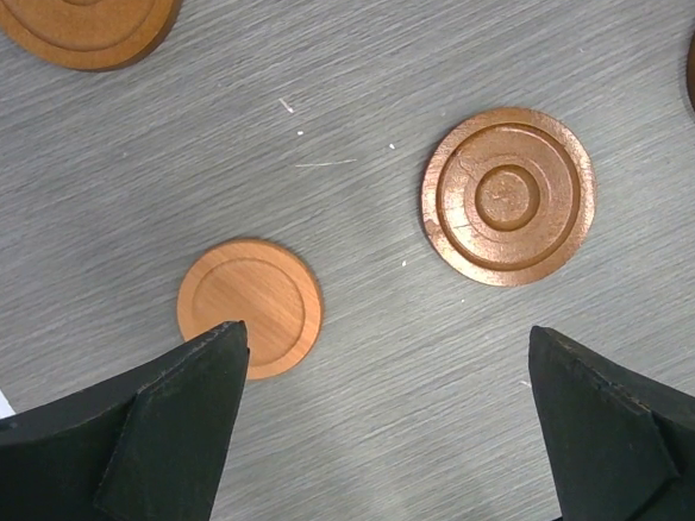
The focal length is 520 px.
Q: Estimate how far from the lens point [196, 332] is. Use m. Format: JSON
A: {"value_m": 0.331}
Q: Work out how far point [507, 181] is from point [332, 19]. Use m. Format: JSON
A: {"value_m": 0.141}
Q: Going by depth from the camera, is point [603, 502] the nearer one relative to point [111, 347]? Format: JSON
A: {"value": true}
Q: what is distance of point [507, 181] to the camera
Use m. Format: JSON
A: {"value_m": 0.311}
